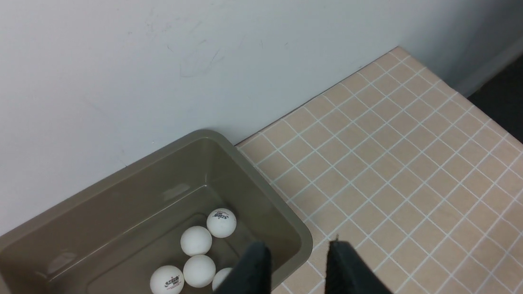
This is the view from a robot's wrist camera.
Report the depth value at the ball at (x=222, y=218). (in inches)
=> 22.4
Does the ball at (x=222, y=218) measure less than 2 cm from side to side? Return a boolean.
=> False
